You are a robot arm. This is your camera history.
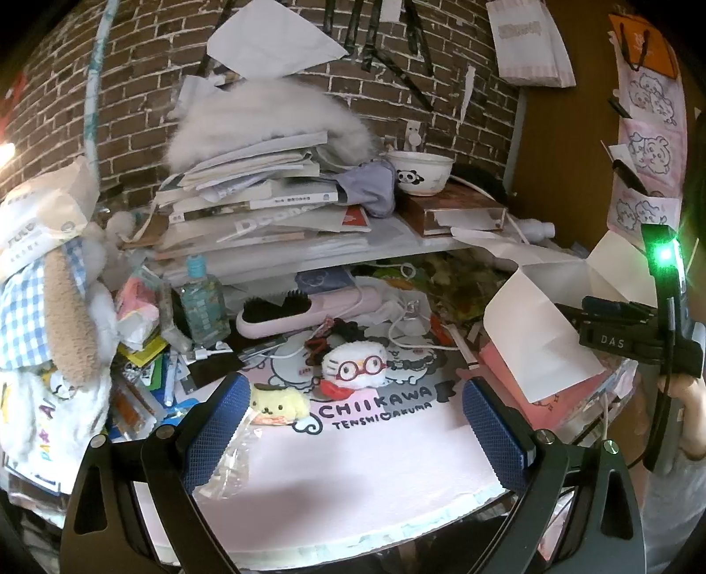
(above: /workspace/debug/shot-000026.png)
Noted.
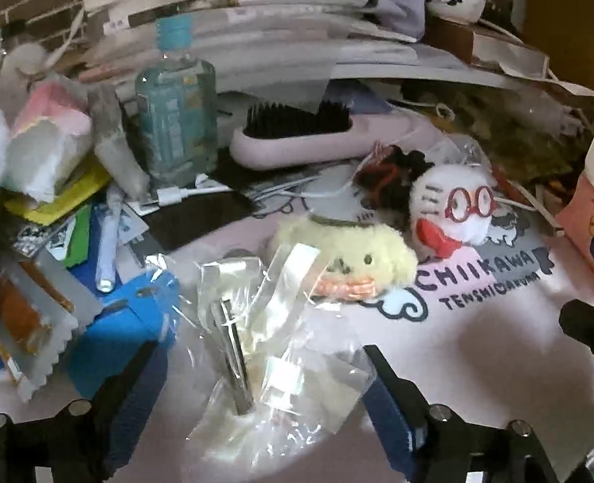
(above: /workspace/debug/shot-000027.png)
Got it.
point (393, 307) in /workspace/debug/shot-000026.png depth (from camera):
0.378 m.
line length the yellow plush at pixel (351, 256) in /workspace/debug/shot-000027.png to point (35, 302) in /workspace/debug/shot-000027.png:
0.147 m.
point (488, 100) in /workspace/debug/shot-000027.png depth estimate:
0.359 m.
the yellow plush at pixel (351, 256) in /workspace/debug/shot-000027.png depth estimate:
0.133 m.
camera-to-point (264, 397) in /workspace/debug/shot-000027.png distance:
0.103 m.
